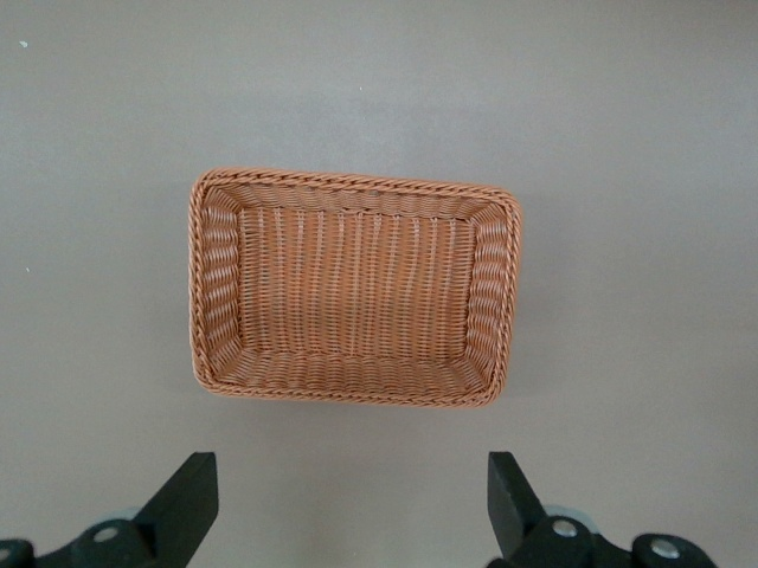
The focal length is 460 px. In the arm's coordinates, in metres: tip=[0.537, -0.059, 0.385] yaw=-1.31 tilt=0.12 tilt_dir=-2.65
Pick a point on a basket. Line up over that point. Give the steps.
Basket: at (351, 289)
Spot straight below the gripper: (365, 276)
Offset right in the picture ≈ -0.016 m
Offset up in the picture ≈ -0.015 m
Picture right, in the arm's axes = (cos(yaw), sin(yaw)) = (cos(-1.31), sin(-1.31)) = (0.258, -0.966)
Picture up, in the arm's axes = (-sin(yaw), cos(yaw)) = (0.966, 0.258)
Move = offset right × picture right + offset up × picture up = -0.016 × (0.258, -0.966) + (-0.015) × (0.966, 0.258) = (-0.019, 0.012) m
Target = tip + move = (0.537, -0.059) + (-0.019, 0.012) = (0.518, -0.047) m
Length of the move = √((-0.019)² + 0.012²) = 0.022 m
Lined up before moving (within 0.02 m)? 0.022 ≥ 0.02, so no
